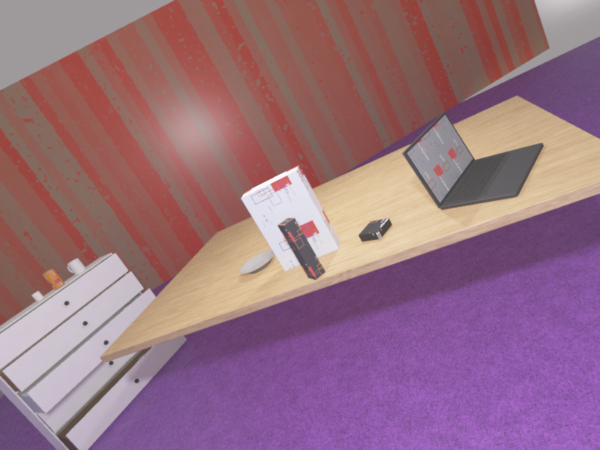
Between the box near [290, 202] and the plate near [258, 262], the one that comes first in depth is the box.
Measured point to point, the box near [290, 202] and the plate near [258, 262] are 0.4m apart.
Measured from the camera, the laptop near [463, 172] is 1.3m away.
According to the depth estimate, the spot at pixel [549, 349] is 1.3m from the camera.
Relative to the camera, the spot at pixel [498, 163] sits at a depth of 1.2m.
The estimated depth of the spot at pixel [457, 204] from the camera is 1.1m.
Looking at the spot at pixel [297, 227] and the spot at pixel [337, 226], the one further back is the spot at pixel [337, 226].
